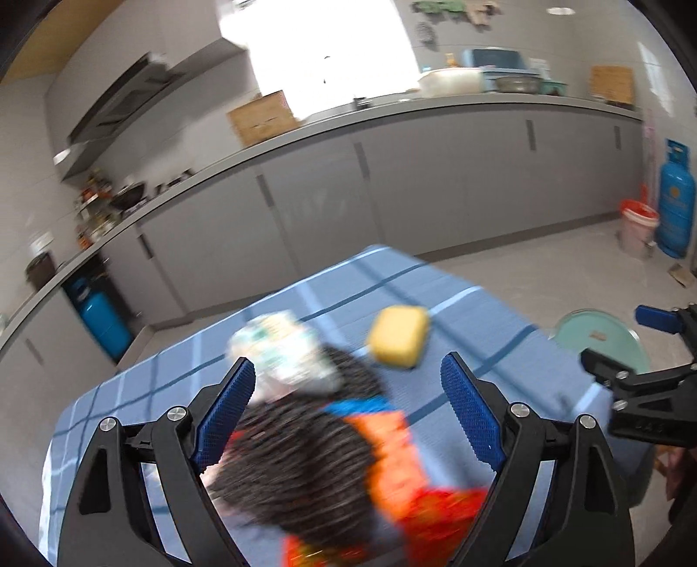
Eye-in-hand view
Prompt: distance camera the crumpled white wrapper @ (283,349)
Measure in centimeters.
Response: 22.8 centimeters

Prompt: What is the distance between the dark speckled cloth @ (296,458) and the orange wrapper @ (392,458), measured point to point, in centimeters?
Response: 6.6 centimeters

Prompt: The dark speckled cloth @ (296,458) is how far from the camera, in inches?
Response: 5.9 inches

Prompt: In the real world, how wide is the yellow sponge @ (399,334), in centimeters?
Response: 6.2 centimeters

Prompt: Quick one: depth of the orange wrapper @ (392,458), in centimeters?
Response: 15.8 centimeters

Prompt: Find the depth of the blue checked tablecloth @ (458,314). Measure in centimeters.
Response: 30.3 centimeters

